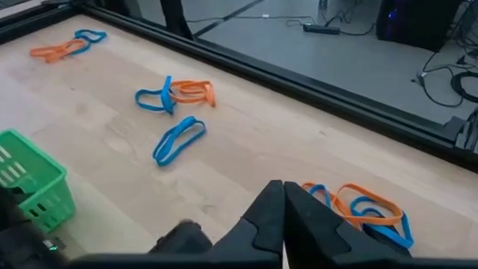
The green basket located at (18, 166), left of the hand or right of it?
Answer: Left.
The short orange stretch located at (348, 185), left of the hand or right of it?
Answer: Right.
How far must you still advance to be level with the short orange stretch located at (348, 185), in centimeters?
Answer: 16.7 cm.
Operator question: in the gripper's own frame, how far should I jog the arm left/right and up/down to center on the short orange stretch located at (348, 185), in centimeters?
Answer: Right: 8.0 cm and down: 9.1 cm.
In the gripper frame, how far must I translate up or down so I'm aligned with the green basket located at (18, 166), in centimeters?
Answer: Down: 8.1 cm.
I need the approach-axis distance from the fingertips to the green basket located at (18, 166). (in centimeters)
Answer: 19.0 cm.
